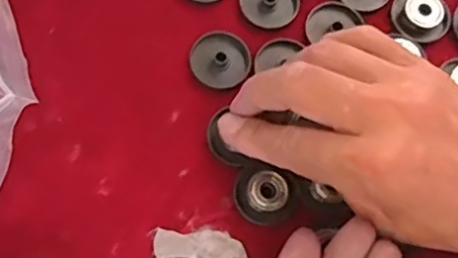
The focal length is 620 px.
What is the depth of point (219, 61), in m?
0.342
